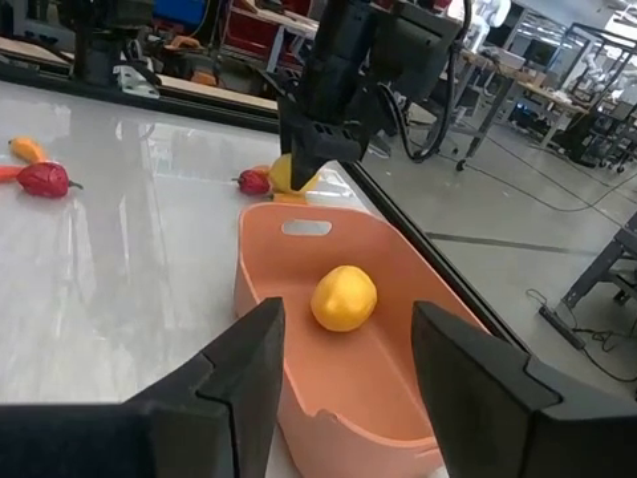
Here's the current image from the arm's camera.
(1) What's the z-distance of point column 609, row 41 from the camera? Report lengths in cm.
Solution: 459.7 cm
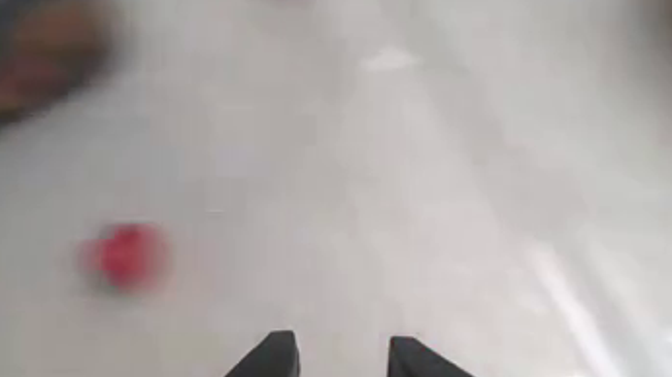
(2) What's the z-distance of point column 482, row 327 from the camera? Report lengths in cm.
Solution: 25.4 cm
